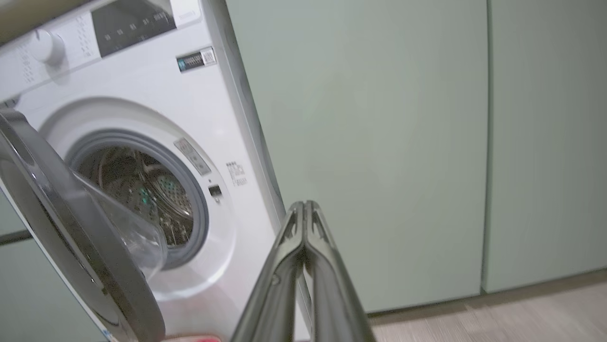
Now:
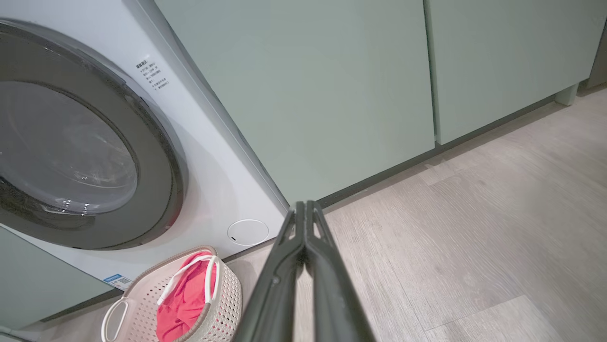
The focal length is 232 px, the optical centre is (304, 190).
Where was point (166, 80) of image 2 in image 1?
[246, 181]
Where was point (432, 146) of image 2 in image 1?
[476, 291]
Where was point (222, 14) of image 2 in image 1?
[310, 144]
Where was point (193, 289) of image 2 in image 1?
out of view
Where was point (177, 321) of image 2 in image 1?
out of view
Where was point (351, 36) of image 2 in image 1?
[415, 181]
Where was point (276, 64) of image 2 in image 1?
[342, 188]
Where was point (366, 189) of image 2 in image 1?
[397, 315]
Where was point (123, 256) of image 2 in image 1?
hidden
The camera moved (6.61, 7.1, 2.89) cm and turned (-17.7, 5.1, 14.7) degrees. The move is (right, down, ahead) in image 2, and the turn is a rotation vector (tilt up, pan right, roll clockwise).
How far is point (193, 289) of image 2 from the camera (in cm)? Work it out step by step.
Match in image 1: out of view, so can't triangulate
Depth ~ 57.5 cm
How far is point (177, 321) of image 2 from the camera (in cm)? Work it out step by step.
Match in image 1: out of view, so can't triangulate
Depth ~ 56.3 cm
